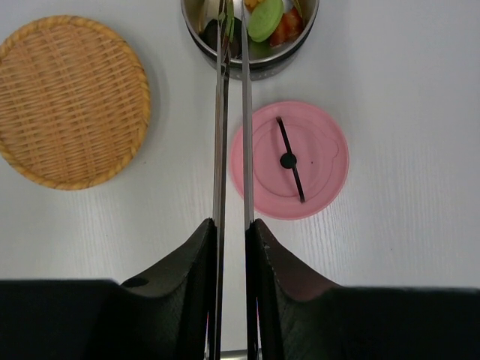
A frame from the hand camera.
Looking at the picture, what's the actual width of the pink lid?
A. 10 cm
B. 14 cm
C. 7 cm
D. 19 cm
A.

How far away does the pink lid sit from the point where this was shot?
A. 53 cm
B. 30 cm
B.

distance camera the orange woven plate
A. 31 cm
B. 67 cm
A.

